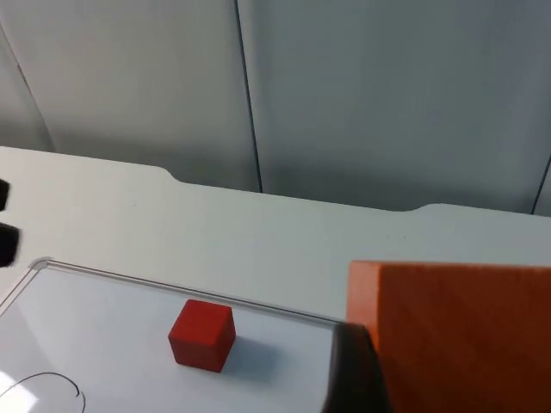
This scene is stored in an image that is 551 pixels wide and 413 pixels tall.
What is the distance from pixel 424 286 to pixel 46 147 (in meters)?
0.98

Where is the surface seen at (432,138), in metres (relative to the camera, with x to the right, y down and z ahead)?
(0.208, -0.110, 0.697)

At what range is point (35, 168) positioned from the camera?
0.86m

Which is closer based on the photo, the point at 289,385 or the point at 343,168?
the point at 289,385

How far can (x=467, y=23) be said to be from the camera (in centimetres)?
58.4

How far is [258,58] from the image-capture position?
694 millimetres

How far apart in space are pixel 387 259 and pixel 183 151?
1.273 ft

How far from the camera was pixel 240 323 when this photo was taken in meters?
0.59

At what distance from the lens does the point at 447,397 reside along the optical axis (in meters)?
0.10

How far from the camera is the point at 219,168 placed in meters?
0.85

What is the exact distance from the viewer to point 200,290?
63.8 centimetres

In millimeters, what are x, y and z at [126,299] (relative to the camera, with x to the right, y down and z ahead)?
(-177, 94, 630)

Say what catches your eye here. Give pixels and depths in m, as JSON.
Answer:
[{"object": "orange cube", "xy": [466, 335], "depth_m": 0.103}]

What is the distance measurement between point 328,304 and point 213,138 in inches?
13.55

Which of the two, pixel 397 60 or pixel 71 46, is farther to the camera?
pixel 71 46

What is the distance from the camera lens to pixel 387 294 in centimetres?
10.5

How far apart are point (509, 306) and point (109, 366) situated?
1.725 feet

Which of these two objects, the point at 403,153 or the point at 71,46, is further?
the point at 71,46
